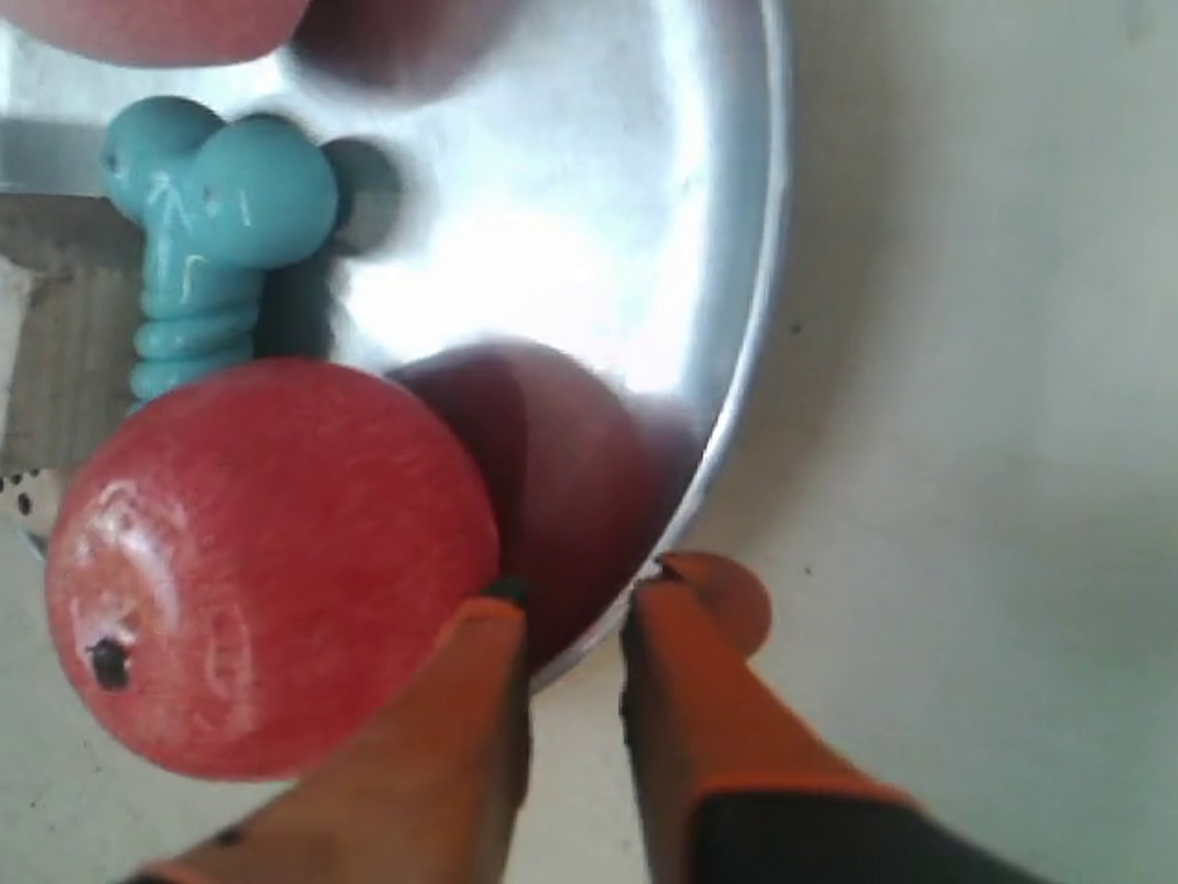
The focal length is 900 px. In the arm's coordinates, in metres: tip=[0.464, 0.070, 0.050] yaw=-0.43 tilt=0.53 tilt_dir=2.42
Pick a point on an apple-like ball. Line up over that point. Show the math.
Apple-like ball: at (258, 553)
Spot straight below the gripper: (746, 508)
Error right in the image ≈ -0.059 m
Error up in the image ≈ 0.001 m
Image right, in the arm's axes = (cos(yaw), sin(yaw)) = (cos(-0.43), sin(-0.43)) = (0.909, -0.417)
Image up, in the arm's axes = (-sin(yaw), cos(yaw)) = (0.417, 0.909)
Move = error right · image right + error up · image up = -0.059 · (0.909, -0.417) + 0.001 · (0.417, 0.909) = (-0.053, 0.026) m
Target = tip + move = (0.464, 0.070) + (-0.053, 0.026) = (0.411, 0.096) m
Length of the move = √((-0.053)² + 0.026²) = 0.059 m
Lined up before the move (within 0.02 m)? 0.059 ≥ 0.02, so no
